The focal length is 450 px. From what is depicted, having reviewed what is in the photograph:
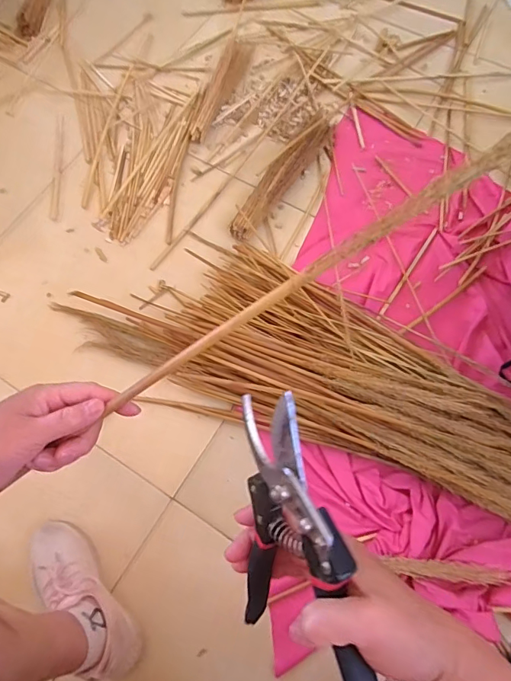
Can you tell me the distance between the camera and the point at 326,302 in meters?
0.785

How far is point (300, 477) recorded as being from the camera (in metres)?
0.271

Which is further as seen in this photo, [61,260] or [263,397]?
[61,260]

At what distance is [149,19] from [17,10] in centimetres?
35.8

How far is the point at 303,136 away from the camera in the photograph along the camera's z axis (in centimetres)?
93.7

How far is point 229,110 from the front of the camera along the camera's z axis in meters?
1.024

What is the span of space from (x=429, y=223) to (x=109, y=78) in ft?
2.708

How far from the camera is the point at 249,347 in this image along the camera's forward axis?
2.506 ft

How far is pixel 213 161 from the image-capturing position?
0.987 metres

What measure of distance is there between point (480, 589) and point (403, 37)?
1.191 m

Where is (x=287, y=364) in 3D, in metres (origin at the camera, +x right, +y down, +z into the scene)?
(0.052, 0.040, 0.742)

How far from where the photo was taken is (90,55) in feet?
3.697

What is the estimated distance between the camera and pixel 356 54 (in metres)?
1.081

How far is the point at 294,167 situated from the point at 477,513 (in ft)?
2.356

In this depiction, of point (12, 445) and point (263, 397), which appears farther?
point (263, 397)

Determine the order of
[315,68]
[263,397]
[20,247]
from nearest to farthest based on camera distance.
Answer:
[263,397] < [20,247] < [315,68]

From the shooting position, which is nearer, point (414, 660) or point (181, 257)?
point (414, 660)

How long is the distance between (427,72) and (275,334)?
0.768m

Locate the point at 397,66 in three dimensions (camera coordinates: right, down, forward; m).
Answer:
(0.337, -0.650, 1.066)

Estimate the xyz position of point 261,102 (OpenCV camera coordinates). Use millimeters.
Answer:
(13, -544, 1026)

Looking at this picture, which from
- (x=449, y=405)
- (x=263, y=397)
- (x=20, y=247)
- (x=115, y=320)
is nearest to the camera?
(x=449, y=405)

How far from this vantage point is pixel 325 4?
45.31 inches

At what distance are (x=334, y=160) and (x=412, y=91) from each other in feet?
0.916
